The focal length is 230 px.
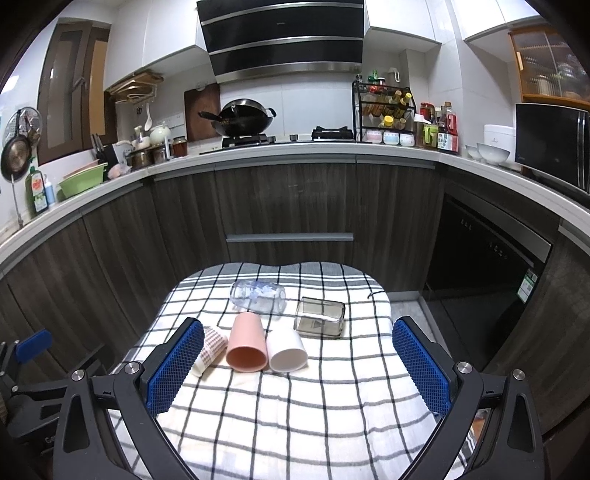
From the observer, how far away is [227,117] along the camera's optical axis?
0.89m

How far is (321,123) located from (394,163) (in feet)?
2.17

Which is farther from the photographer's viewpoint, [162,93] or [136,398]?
[162,93]

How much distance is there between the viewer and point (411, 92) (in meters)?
0.96

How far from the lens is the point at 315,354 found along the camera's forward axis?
40.6 centimetres

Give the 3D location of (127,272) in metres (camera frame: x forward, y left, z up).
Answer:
(0.790, 0.753, -0.083)

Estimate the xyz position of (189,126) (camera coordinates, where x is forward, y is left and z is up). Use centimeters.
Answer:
(124.9, 74.2, 87.4)

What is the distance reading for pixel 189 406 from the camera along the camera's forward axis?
294 mm

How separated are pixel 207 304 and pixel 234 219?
533 mm

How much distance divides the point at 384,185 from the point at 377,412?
0.82 meters

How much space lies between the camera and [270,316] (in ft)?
1.66

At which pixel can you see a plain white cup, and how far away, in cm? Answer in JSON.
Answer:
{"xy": [287, 350], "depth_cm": 34.6}

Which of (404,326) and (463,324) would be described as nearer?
(404,326)

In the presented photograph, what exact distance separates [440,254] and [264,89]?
136.8 cm

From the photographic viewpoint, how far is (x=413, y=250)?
993 millimetres

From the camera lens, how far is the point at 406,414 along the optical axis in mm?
264

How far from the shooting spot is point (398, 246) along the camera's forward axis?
0.99m

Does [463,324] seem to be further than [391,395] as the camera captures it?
Yes
